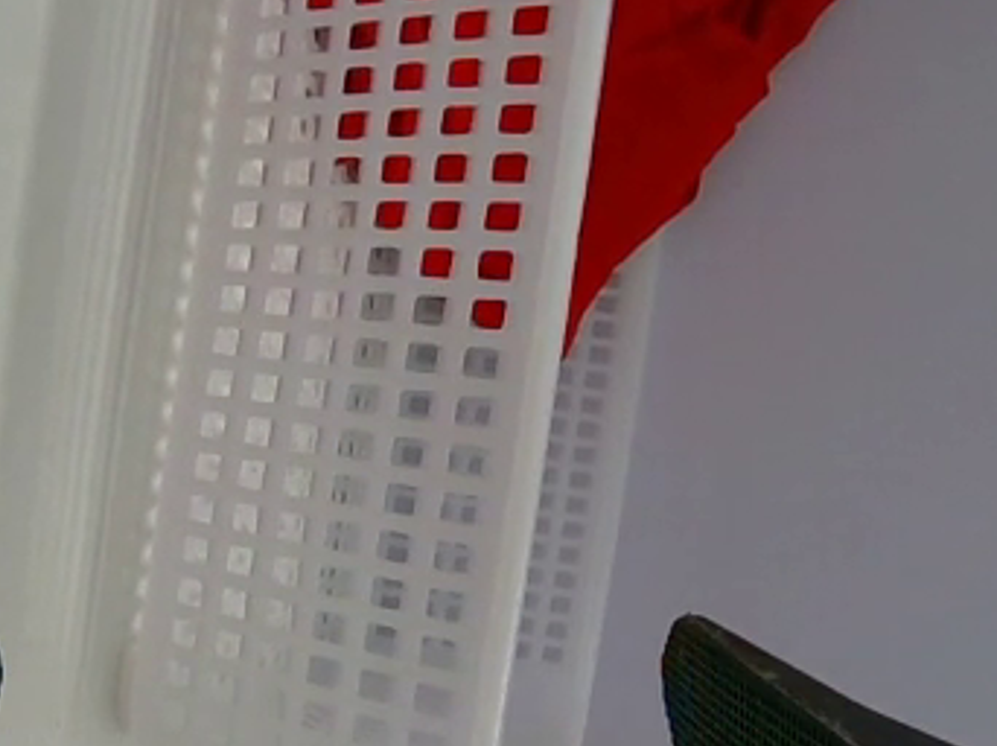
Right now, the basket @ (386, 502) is 10 centimeters from the gripper tips.
